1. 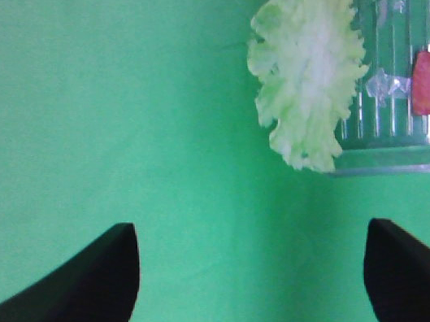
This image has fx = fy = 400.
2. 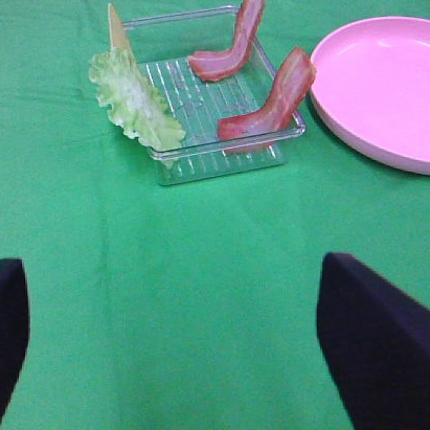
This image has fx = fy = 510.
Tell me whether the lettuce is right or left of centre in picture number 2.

left

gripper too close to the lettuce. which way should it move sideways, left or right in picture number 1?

left

